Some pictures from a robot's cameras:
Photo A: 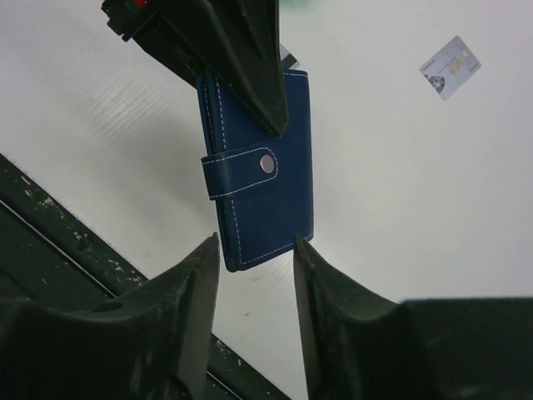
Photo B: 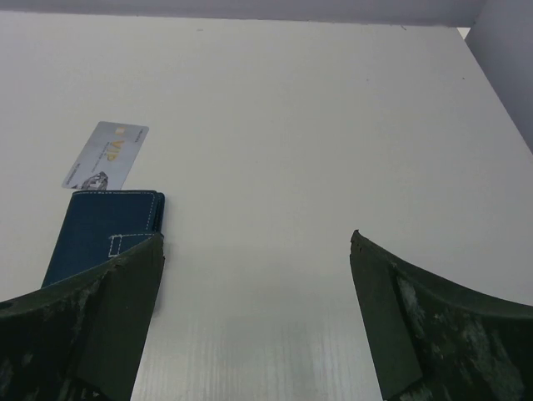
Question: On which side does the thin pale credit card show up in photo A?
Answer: Right.

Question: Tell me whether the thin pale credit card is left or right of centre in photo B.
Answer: Left.

